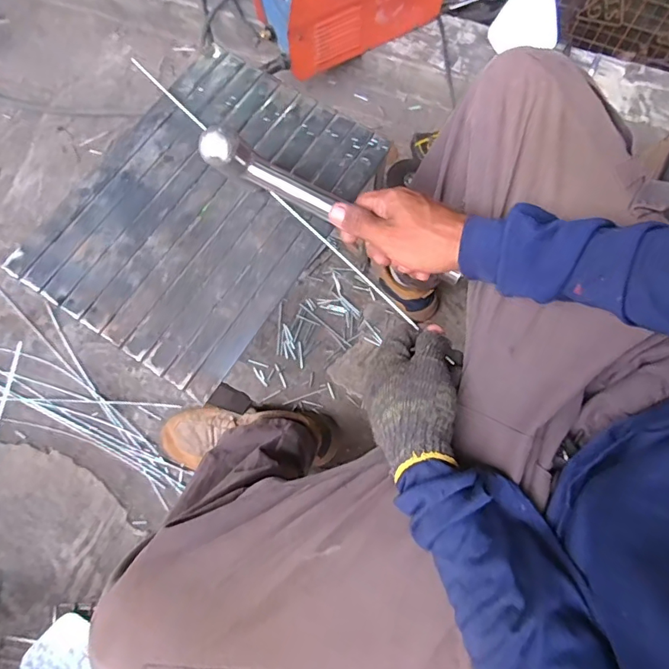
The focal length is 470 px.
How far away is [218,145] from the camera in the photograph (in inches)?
16.41

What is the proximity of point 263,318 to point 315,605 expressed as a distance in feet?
0.821

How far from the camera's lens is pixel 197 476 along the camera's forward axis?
0.602 m

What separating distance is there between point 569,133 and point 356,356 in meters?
0.526

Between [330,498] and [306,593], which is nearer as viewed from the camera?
[306,593]

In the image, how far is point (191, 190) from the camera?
0.511m

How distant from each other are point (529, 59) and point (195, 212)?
36.3cm

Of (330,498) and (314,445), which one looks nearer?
(330,498)

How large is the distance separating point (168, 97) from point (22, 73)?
2.311 feet

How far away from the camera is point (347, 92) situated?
978 mm

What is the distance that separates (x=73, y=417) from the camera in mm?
839

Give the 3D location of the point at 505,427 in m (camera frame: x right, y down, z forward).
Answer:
(0.143, 0.077, 0.393)

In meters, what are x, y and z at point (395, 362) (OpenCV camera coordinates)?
(0.055, 0.024, 0.416)

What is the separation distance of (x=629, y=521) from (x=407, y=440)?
0.149 meters

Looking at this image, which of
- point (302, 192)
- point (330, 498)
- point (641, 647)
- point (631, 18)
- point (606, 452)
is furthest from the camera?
point (631, 18)

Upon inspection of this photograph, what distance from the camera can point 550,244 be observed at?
344mm

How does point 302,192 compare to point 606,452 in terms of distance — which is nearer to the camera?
point 606,452

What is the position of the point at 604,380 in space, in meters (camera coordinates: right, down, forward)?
(0.237, 0.040, 0.406)

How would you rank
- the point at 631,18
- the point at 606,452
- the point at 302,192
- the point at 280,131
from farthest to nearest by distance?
the point at 631,18 > the point at 280,131 > the point at 302,192 > the point at 606,452

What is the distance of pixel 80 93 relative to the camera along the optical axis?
0.998 meters

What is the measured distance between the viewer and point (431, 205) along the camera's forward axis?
384 mm

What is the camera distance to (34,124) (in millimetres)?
970

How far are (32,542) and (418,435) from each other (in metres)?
0.743
